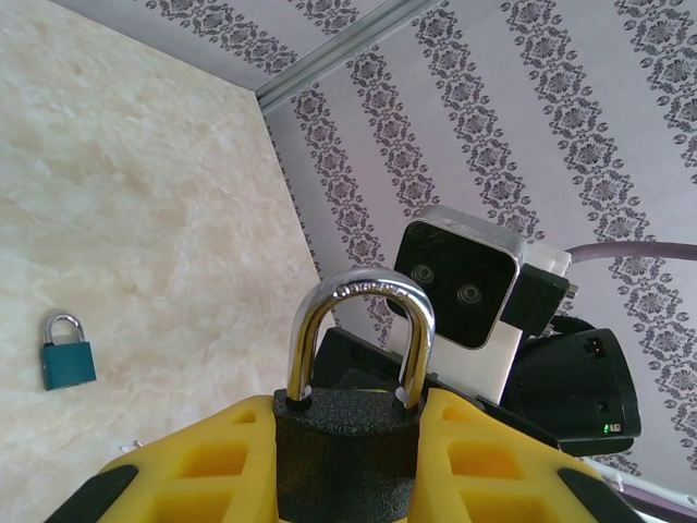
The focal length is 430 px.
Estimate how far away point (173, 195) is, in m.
0.54
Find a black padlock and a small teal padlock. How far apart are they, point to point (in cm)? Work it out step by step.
Black padlock: pixel (346, 444), depth ≈ 7.8 cm
Small teal padlock: pixel (66, 364), depth ≈ 34.8 cm
Offset in the image plane ≈ 23.1 cm
Depth offset = 34.8 − 7.8 = 27.0 cm
Total distance = √(offset in the image plane² + depth offset²) = √(23.1² + 27.0²) = 35.5 cm
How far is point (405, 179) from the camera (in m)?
0.77
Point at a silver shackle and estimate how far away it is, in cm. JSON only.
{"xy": [371, 280], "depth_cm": 7.7}
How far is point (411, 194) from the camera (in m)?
0.77
